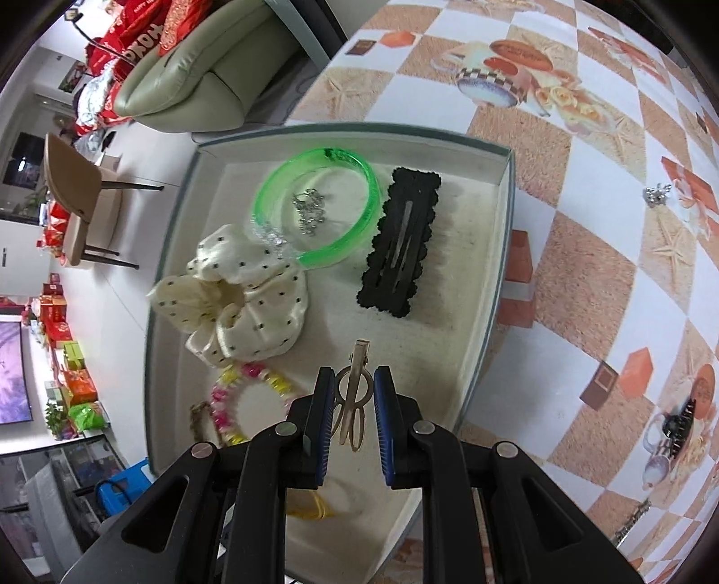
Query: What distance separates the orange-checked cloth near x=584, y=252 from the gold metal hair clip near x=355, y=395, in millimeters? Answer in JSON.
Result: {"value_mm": 150}
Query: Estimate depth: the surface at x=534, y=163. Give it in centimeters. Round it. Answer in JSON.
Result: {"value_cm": 12}
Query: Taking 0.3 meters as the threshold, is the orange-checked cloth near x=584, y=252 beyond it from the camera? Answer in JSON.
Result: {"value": false}
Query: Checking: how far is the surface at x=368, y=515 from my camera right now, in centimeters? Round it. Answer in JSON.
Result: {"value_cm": 14}
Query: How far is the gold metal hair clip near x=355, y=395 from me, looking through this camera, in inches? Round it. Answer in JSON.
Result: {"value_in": 5}
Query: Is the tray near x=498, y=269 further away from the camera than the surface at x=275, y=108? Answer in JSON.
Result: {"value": false}
